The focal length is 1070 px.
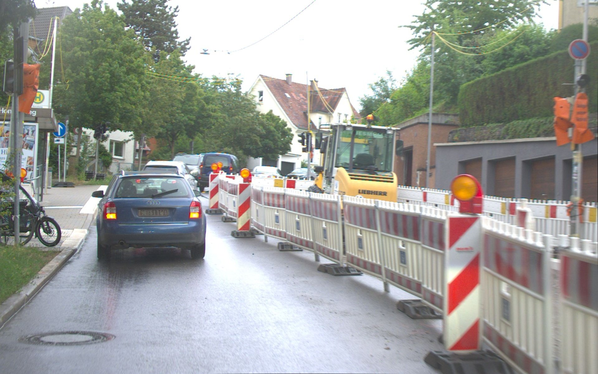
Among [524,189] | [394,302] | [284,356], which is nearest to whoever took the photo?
[284,356]

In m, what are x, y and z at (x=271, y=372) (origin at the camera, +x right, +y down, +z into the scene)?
(-0.19, 1.42, 8.04)

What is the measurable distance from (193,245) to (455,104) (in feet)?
84.0

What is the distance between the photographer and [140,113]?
187ft

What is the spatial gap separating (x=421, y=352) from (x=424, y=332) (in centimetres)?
110

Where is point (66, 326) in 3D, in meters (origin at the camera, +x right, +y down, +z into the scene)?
(-2.17, 1.34, 10.05)

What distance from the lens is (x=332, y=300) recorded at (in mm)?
12270

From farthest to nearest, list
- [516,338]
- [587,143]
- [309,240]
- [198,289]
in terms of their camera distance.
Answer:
[587,143] > [309,240] > [198,289] > [516,338]

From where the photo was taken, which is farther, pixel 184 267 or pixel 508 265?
pixel 184 267

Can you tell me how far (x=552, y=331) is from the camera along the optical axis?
6.47 metres

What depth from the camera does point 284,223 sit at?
20.4 metres

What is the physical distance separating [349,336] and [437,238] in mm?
1423

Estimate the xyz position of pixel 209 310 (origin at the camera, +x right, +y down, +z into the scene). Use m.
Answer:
(-0.92, 1.33, 11.21)

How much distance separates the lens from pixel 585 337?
6.11 m

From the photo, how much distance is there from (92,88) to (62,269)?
111ft

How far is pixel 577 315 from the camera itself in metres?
6.28

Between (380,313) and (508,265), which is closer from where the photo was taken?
(508,265)

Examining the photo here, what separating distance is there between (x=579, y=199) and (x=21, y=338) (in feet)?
61.7

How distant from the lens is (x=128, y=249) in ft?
53.6

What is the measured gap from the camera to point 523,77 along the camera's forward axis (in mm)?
30027

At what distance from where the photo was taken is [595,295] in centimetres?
590

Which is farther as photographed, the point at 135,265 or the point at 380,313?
the point at 135,265

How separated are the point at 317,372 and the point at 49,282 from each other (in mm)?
6239
